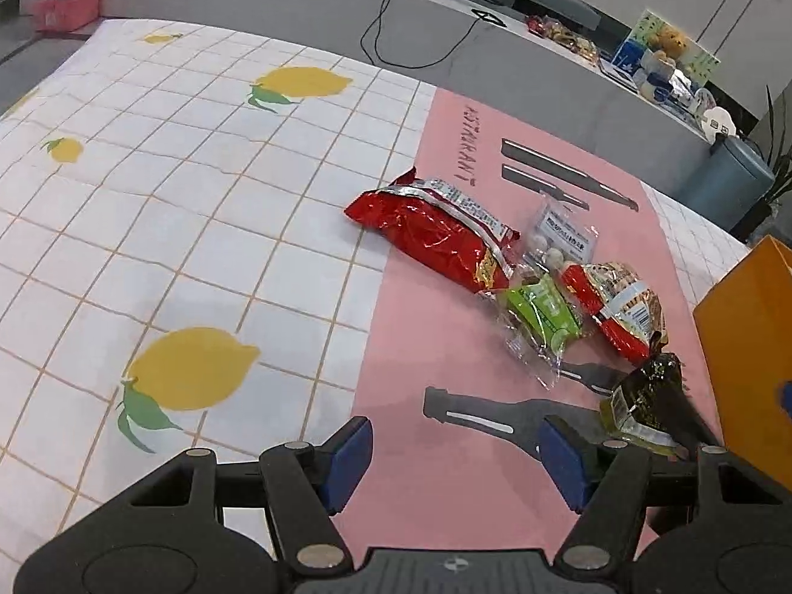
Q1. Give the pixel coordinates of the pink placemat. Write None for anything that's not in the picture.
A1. (453, 289)

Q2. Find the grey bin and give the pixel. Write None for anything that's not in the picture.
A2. (732, 179)

